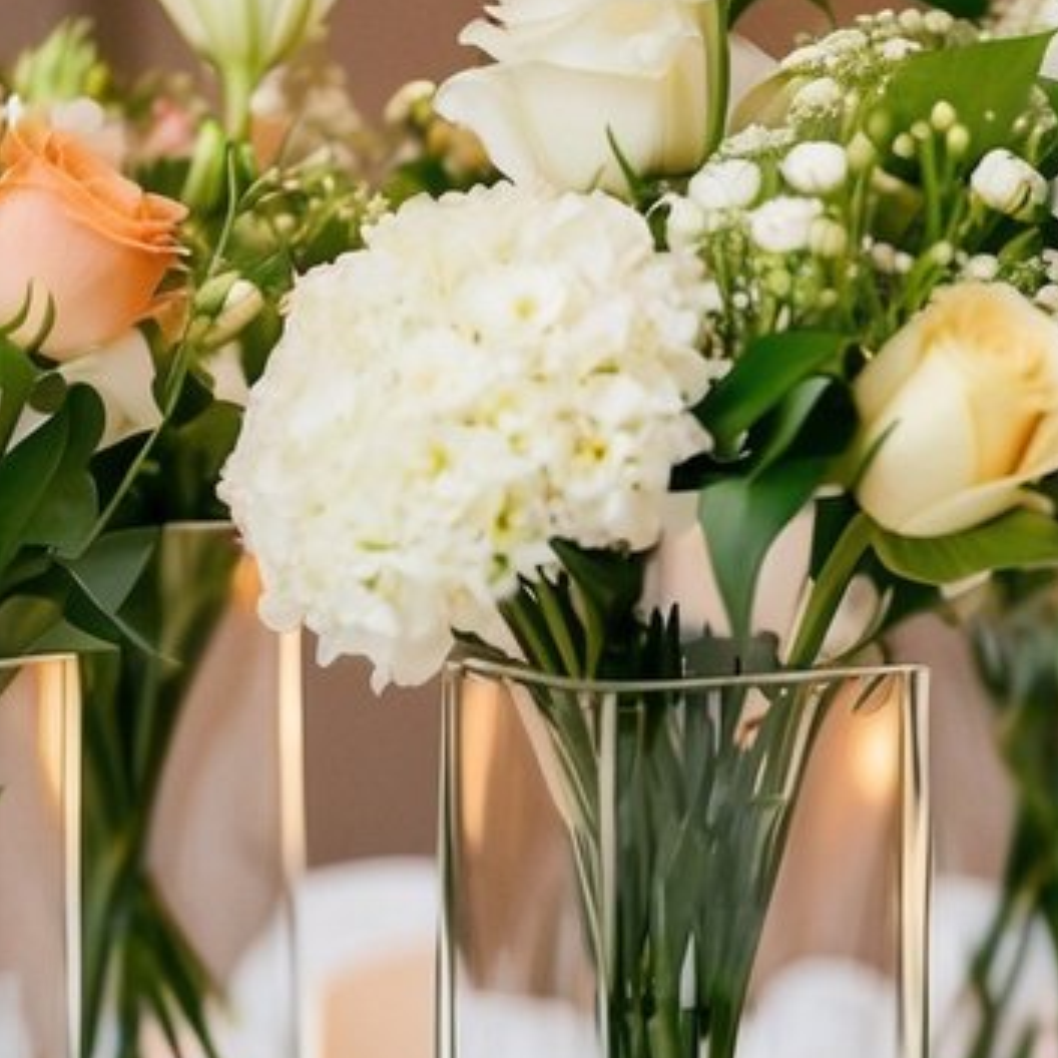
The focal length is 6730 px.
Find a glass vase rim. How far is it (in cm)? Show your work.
Location: (686, 686)
Edges: (446, 677), (924, 677)
Apparent size = 924 - 446 = 478 px
Real size ≈ 9.5 cm
Depth = focal length × real size / apparent size = 6730 × 9.5 / 478 = 133.8 cm
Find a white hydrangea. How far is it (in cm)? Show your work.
Location: (467, 416)
Edges: (266, 611), (653, 241)
Apparent size = √((653 - 266)² + (611 - 241)²) = 535 px
Real size ≈ 10.1 cm
Depth = focal length × real size / apparent size = 6730 × 10.1 / 535 = 127.1 cm
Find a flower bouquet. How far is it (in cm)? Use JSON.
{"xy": [680, 873], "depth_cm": 132.1}
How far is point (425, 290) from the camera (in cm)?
128.4
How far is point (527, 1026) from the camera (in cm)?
135.0
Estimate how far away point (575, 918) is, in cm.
134.3
